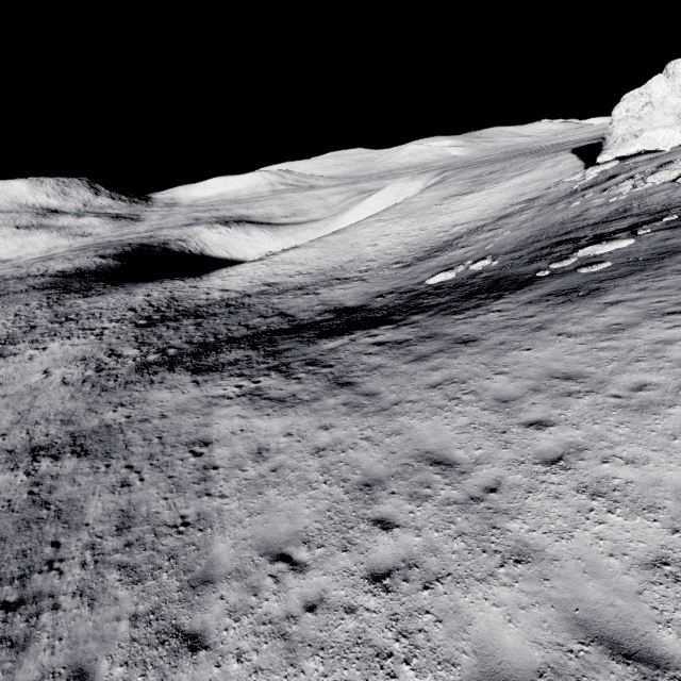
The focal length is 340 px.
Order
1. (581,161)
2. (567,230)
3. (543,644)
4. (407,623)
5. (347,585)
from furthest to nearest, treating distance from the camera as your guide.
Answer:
(581,161) > (567,230) > (347,585) > (407,623) > (543,644)

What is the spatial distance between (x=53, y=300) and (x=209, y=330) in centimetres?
3781

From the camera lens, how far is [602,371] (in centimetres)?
861

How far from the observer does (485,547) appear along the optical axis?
6.11 metres

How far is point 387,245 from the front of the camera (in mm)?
42312

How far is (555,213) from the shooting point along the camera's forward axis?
2642 centimetres

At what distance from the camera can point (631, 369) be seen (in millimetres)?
8312

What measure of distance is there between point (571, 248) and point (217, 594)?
68.8 feet

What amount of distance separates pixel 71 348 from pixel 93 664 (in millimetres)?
31477

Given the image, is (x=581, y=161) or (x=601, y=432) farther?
(x=581, y=161)

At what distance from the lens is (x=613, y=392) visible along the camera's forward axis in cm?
795

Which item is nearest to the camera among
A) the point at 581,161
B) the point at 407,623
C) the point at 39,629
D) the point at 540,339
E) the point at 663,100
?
the point at 407,623

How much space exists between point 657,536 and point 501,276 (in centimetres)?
1494

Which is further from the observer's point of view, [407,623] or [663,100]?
[663,100]

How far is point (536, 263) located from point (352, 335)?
10416 millimetres

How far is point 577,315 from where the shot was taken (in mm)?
11219

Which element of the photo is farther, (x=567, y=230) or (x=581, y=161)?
(x=581, y=161)

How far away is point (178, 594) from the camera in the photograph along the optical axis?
742cm

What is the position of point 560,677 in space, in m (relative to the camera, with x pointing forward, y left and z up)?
(4.46, -2.88, -4.41)

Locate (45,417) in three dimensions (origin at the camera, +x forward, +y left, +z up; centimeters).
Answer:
(1875, 1626, -425)

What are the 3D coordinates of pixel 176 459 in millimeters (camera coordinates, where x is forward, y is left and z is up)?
(12234, 5907, -4263)

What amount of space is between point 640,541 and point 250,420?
11.2 metres

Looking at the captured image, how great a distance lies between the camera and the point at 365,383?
1270cm
